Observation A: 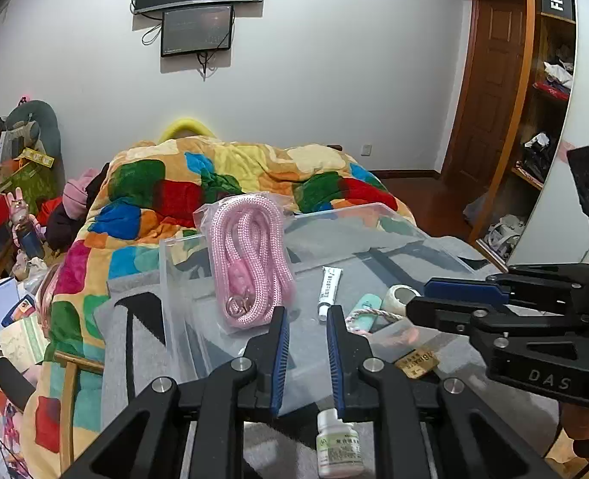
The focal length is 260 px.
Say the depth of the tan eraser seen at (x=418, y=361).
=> The depth is 19.4cm.
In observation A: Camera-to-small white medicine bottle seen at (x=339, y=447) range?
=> The small white medicine bottle seen at (x=339, y=447) sits about 12.4cm away.
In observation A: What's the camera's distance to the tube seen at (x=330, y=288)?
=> I'd say 26.7cm.
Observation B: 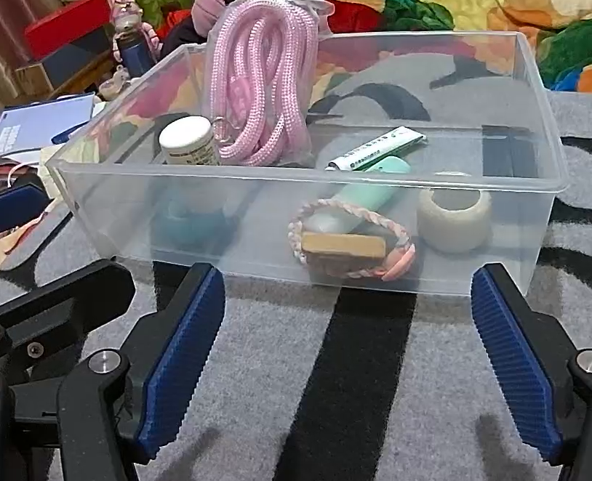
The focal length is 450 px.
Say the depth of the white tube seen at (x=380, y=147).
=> 27.6cm from the camera.
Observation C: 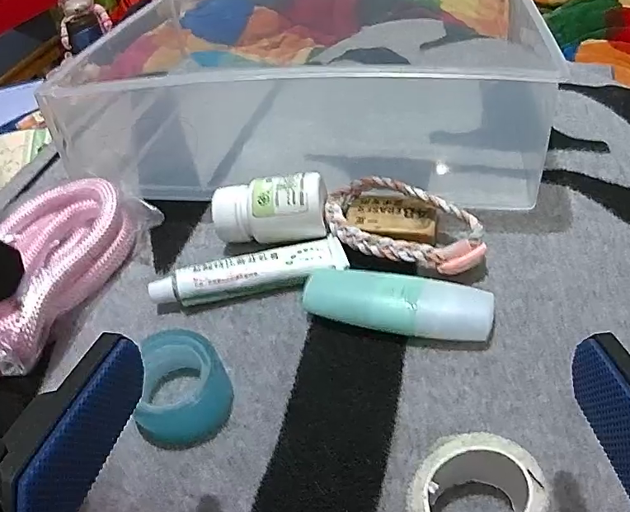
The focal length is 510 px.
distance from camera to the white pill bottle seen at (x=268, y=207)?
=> Roughly 21.6cm.
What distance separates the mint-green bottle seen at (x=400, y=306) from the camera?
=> The depth is 18.1cm.
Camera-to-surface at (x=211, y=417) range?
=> Somewhere near 16.5cm.
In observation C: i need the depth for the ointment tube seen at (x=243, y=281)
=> Around 20.7cm.
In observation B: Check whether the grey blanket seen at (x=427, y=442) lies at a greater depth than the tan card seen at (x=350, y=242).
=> No.
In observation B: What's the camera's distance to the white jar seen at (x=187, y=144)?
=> 21.9cm, roughly.
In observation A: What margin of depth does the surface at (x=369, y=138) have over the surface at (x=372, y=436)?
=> By about 173.8cm.
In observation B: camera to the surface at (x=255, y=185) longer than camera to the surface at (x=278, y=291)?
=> No.
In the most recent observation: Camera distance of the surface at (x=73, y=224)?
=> I'd estimate 23.9cm.
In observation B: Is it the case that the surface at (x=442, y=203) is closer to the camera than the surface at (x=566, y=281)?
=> Yes.
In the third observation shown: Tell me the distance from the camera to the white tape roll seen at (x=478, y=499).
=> Maybe 13.6cm.
